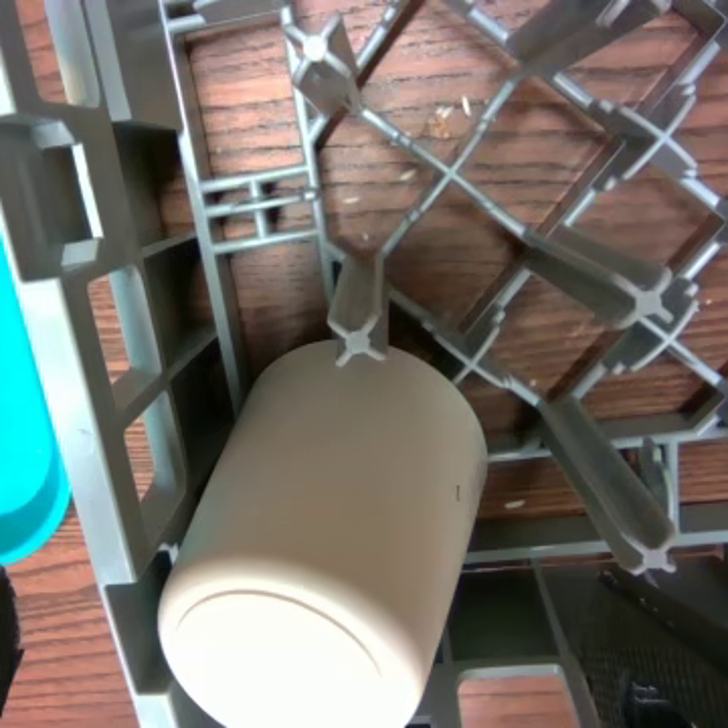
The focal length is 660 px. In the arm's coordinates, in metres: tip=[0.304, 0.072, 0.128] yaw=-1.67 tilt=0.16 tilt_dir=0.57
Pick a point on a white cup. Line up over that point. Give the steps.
White cup: at (310, 587)
Where the gripper would land: (322, 445)
Offset right in the image: about 0.000 m
Offset up in the image: about -0.016 m
Image right, in the arm's axes = (cos(yaw), sin(yaw)) = (cos(-1.67), sin(-1.67)) = (-0.099, -0.995)
Image up, in the arm's axes = (-sin(yaw), cos(yaw)) = (0.995, -0.099)
Move = offset right * image right + offset up * image up = 0.000 * (-0.099, -0.995) + (-0.016) * (0.995, -0.099) = (-0.016, 0.002) m
New position = tip + move = (0.304, 0.072) + (-0.016, 0.002) = (0.288, 0.074) m
Length of the move = sqrt((-0.016)^2 + 0.002^2) = 0.016 m
Lined up before moving (within 0.02 m)? 0.016 < 0.02, so yes
